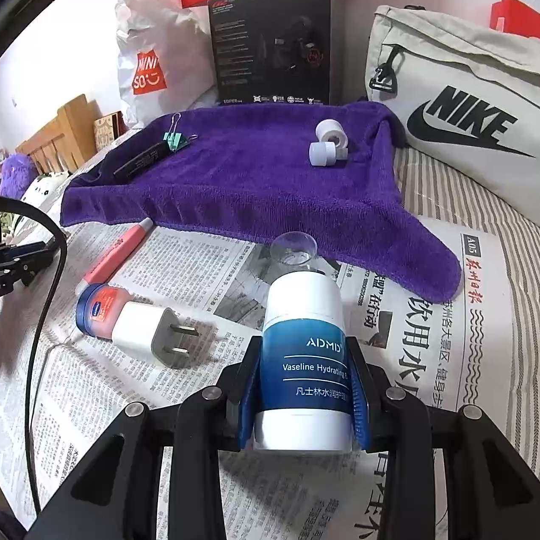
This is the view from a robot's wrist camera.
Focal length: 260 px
### Let me know the depth of the pink pen. Answer in inches. Roughly is fine. Digits only.
7

